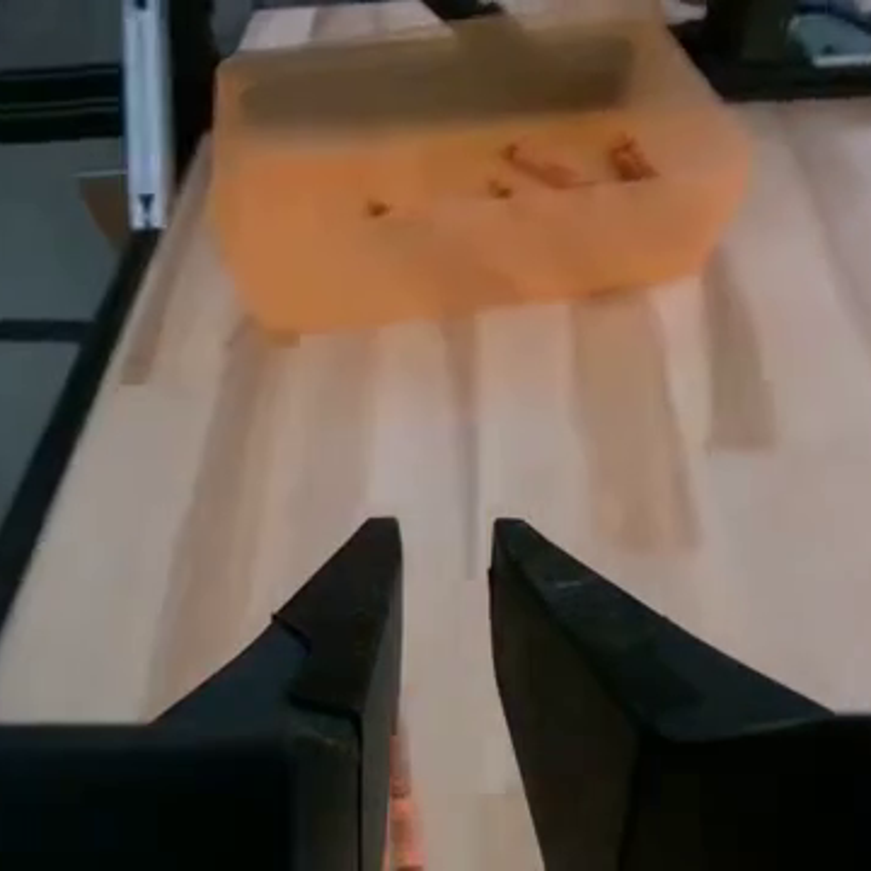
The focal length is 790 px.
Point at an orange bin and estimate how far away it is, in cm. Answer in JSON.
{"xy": [460, 168], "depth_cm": 48.0}
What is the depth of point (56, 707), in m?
0.288
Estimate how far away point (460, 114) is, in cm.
49.7
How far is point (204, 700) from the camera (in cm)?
6.1
